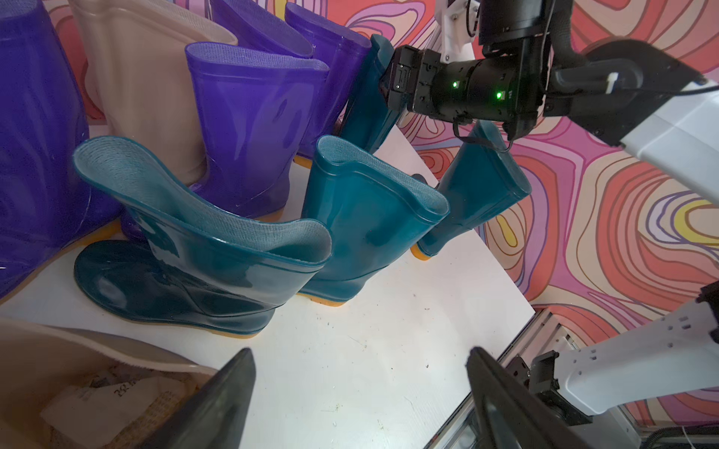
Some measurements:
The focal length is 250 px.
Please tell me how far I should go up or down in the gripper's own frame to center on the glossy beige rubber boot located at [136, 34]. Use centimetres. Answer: 13.4 cm up.
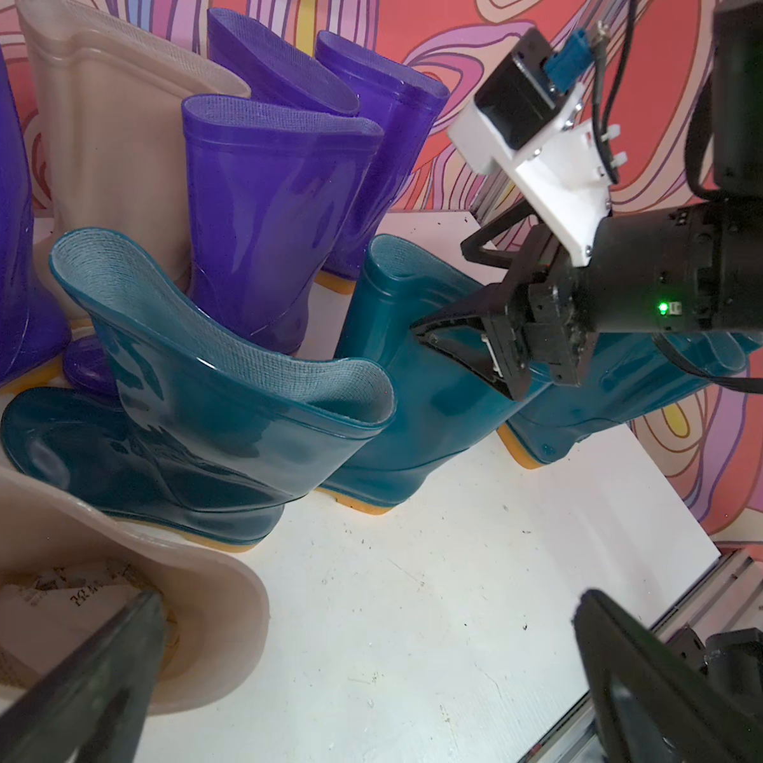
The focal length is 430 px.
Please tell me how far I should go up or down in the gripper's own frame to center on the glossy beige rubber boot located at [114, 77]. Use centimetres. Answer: 13.0 cm up.
